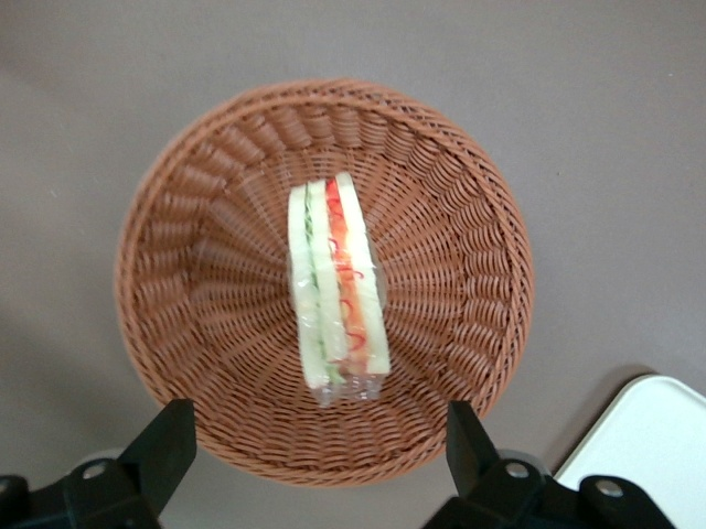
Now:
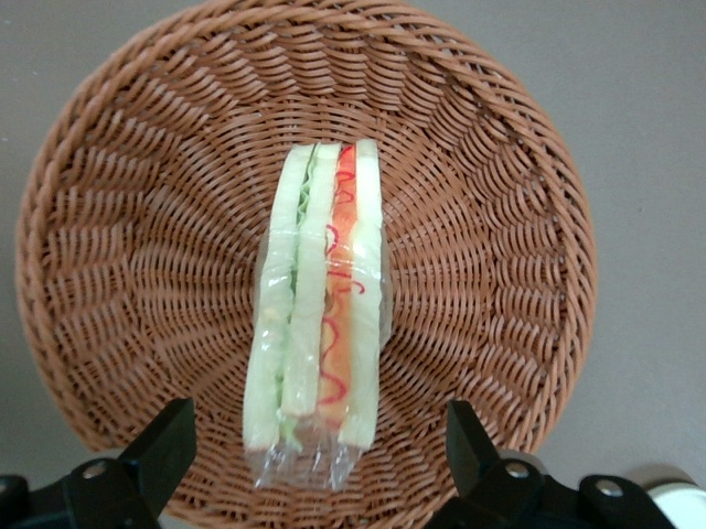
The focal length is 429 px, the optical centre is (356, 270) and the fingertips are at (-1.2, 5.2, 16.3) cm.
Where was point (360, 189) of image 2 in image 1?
[345, 209]
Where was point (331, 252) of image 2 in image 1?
[335, 256]
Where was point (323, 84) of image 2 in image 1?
[302, 139]
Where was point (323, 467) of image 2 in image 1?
[360, 388]
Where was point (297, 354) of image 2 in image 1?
[328, 323]
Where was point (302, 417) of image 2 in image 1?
[341, 361]
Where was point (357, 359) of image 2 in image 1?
[368, 319]
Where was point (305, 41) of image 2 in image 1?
[284, 117]
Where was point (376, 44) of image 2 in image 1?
[333, 108]
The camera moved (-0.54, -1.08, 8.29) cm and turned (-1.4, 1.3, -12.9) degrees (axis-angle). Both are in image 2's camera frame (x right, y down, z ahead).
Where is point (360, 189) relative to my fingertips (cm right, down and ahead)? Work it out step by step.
Match in image 1: (345, 209)
Lens distortion: small, but the parallax is too slight for a reliable depth
Depth by eye ≈ 18.1 cm
Right of the camera = (x - centre x) * depth / focal length = (360 - 356) * 18.1 / 429 = 0.2 cm
Down from the camera = (y - centre y) * depth / focal length = (189 - 270) * 18.1 / 429 = -3.4 cm
Offset = (right, down, depth) - fingertips = (0.2, -3.4, 18.1) - (-1.2, 5.2, 16.3) = (1.4, -8.6, 1.8) cm
Between the fingers? no
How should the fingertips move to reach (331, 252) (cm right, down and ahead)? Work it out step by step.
Match in image 1: (335, 256)
Lens distortion: small
Corrected for the turn = (335, 256) rotated by (1.4, -1.3, 12.9) degrees = (330, 240)
Disparity in y = 240 - 252 = -12 px
Pixels from centre = 240 - 270 = -30 px
Depth = (focal length * move down - pixels from centre * move ahead) / disparity = (429 * (-1.08) - (-30) * 8.29) / (-12) = (-463.32 - (-248.7)) / (-12) = -214.62 / (-12) = 17.9 cm
Right of the camera = (x - centre x) * depth / focal length = (331 - 356) * 17.9 / 429 = -1.0 cm
Down from the camera = (y - centre y) * depth / focal length = (252 - 270) * 17.9 / 429 = -0.8 cm
Offset = (right, down, depth) - fingertips = (-1.0, -0.8, 17.9) - (-1.2, 5.2, 16.3) = (0.2, -6.0, 1.6) cm
Between the fingers? no
